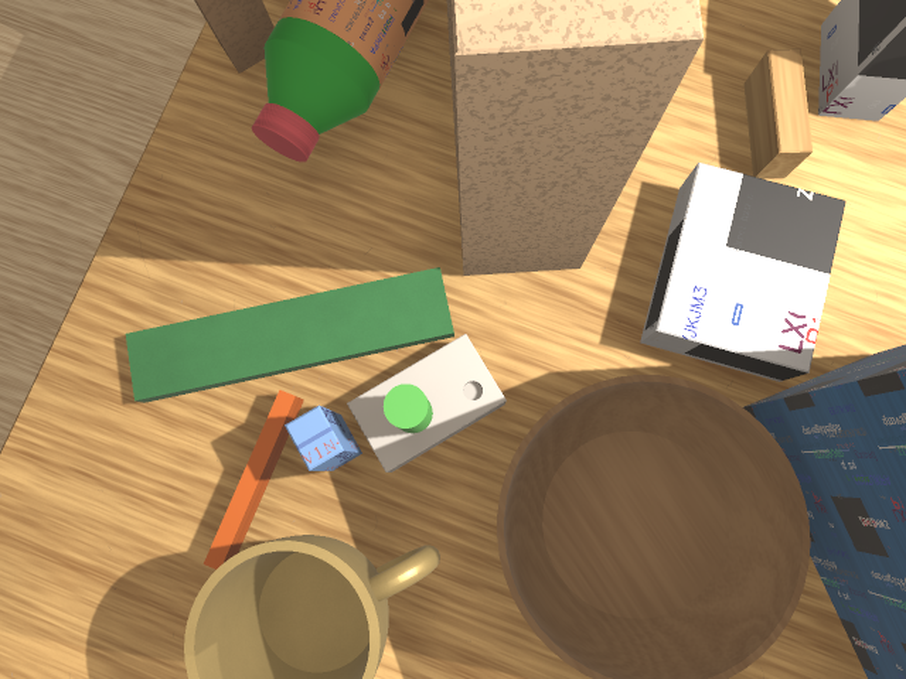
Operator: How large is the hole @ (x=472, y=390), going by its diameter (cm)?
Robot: 0.9 cm
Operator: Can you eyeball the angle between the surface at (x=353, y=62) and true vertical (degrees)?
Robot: 44 deg
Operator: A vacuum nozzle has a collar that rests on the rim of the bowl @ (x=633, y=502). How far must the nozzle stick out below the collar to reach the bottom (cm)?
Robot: 3.6 cm
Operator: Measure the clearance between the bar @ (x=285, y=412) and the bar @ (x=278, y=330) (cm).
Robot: 1.1 cm
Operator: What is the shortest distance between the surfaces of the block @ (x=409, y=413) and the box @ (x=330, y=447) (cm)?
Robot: 0.7 cm
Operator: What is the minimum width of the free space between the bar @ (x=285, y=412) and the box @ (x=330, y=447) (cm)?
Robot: 1.0 cm
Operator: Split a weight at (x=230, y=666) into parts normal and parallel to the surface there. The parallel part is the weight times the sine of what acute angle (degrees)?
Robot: 87 deg
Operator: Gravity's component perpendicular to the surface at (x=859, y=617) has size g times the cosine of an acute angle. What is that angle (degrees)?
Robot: 90 deg
